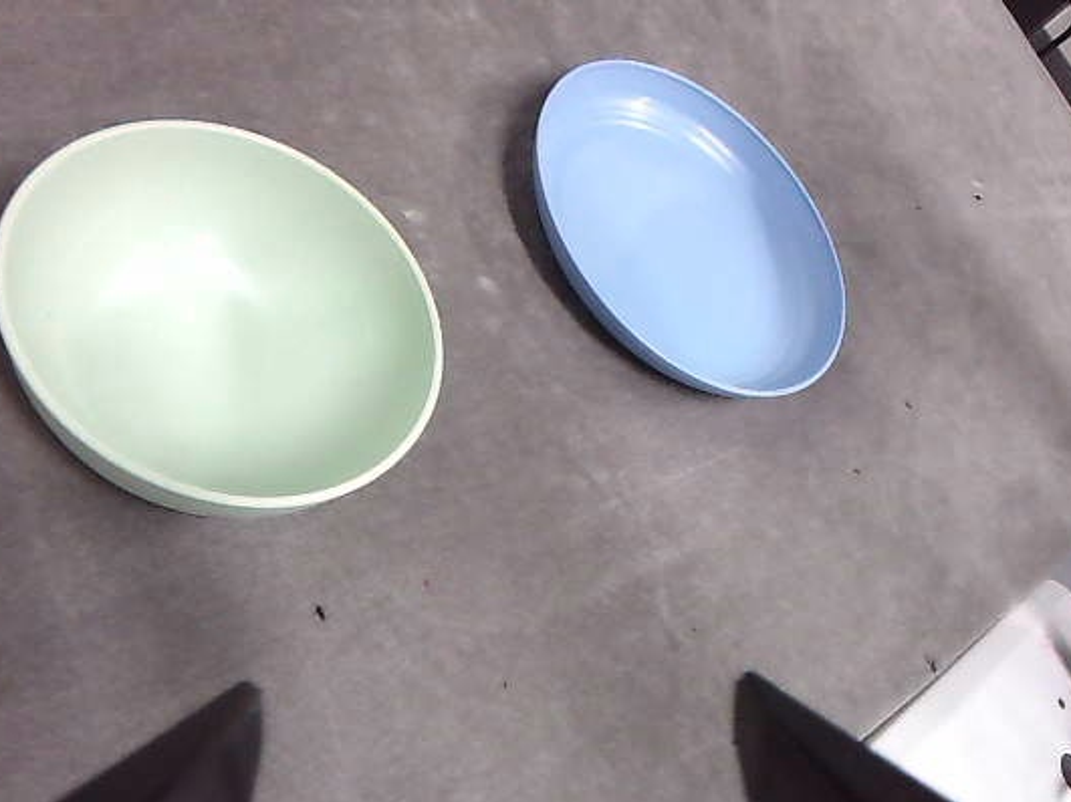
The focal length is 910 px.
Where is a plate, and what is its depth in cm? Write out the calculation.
Position in the image: (688, 224)
Edges: (560, 77), (807, 385)
Apparent span = √((807 - 560)² + (385 - 77)²) = 395 px
Real span ≈ 19.8 cm
Depth = focal length · real span / apparent span = 910 · 19.8 / 395 = 45.6 cm
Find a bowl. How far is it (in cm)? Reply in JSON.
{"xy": [214, 311], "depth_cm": 33.3}
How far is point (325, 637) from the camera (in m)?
0.315
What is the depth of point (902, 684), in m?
0.450
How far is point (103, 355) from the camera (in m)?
0.305
